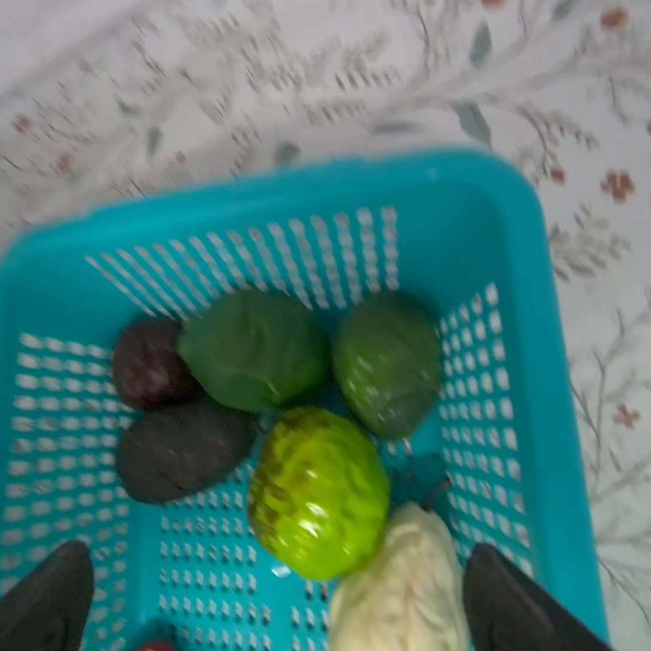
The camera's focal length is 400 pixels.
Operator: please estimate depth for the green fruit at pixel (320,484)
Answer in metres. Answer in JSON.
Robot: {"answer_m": 0.180}
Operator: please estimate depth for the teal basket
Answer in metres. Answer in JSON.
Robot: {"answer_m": 0.179}
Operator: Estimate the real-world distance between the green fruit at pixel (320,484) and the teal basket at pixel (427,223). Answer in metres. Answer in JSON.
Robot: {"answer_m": 0.119}
